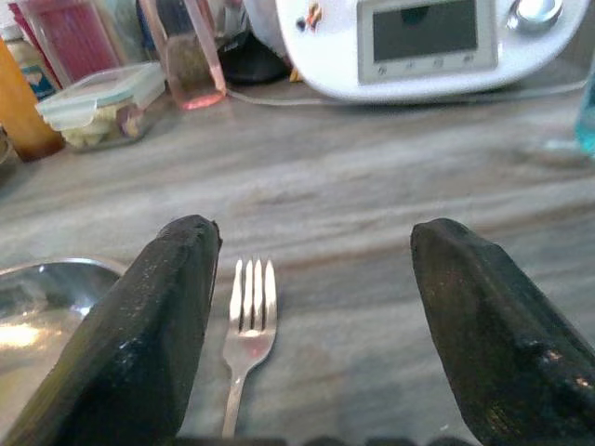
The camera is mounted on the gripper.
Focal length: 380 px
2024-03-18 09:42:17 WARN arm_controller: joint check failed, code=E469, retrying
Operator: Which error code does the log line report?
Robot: E469
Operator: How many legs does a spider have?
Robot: Eight legs
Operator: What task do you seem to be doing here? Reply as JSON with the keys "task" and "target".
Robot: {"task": "probably reaching to pick up a utensil from the countertop", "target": "fork"}
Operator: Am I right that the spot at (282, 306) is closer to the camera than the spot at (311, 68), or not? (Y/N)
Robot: Y
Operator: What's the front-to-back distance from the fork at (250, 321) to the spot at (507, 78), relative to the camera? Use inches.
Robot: 5.2
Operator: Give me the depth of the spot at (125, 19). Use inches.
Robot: 20.5
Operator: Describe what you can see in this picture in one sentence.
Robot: Two dark gripper fingers reach over a grey streaked surface with a fork between them, a shiny metal bowl at the left, and containers and a white device with a small screen at the back.
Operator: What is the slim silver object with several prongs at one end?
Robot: It is a fork.
